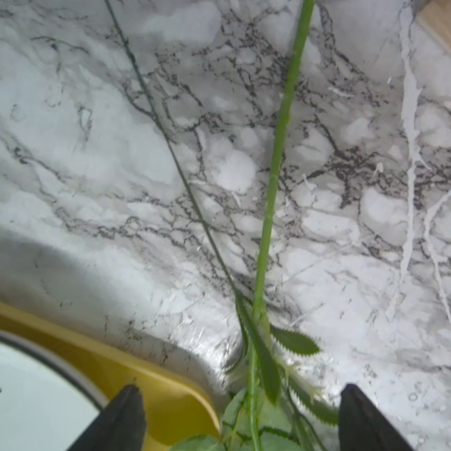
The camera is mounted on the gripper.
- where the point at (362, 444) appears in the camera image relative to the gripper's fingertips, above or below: Below.
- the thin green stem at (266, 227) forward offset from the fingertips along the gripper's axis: 9 cm.
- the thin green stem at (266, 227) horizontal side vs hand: Right.
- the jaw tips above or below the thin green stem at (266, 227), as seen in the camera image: Below.
